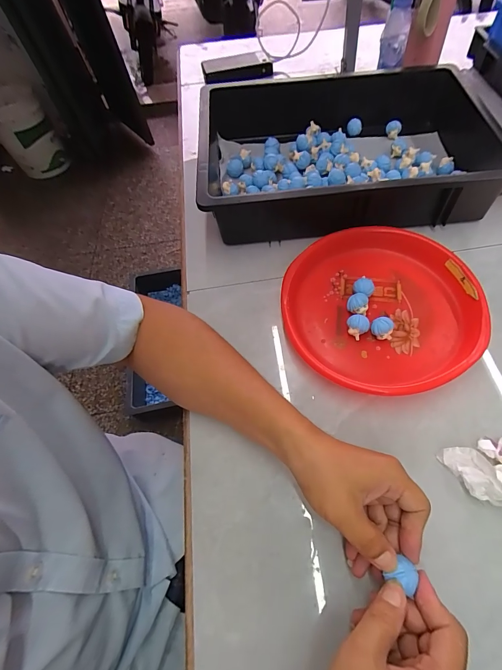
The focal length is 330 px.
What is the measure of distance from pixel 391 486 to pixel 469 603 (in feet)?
0.436

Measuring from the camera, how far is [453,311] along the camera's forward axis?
0.409 metres

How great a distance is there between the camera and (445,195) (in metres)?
0.431

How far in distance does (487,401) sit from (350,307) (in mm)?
192

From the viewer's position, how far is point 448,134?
59.1 centimetres

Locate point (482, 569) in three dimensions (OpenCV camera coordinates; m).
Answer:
(0.214, 0.216, 0.274)

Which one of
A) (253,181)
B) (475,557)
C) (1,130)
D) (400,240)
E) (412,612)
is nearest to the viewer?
(412,612)

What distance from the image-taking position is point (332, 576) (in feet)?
0.979

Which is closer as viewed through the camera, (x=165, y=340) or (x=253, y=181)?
(x=165, y=340)

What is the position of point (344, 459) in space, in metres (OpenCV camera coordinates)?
(0.083, 0.108, 0.274)

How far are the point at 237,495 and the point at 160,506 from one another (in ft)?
0.597

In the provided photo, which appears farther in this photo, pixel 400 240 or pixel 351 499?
pixel 400 240

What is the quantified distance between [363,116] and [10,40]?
1864mm

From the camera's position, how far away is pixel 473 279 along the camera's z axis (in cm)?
40.5

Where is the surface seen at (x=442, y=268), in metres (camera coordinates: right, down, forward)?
(0.269, -0.092, 0.431)

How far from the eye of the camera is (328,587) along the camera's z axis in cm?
29.4

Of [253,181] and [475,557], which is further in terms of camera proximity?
[253,181]

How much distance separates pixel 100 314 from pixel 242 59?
0.733 m

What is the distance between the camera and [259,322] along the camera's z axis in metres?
0.453

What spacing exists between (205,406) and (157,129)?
2.164 metres

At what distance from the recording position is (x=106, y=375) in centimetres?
125.8

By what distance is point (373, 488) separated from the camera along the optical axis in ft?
0.862

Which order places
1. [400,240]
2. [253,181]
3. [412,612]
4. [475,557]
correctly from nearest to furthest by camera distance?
[412,612] < [475,557] < [400,240] < [253,181]
